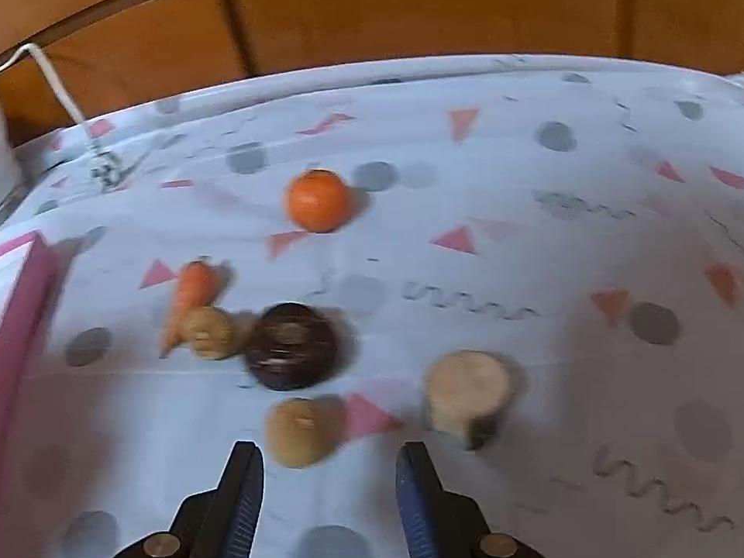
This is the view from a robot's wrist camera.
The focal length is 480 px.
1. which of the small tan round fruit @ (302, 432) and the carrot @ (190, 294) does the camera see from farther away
Looks like the carrot.
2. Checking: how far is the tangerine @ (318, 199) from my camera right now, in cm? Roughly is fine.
The tangerine @ (318, 199) sits about 27 centimetres away.
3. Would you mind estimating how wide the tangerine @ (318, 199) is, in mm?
Somewhere near 43 millimetres.
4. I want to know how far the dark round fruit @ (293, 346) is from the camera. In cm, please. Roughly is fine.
20 centimetres or so.
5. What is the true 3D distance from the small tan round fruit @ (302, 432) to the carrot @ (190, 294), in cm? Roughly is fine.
About 11 centimetres.
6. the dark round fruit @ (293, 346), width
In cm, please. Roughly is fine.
My estimate is 4 centimetres.
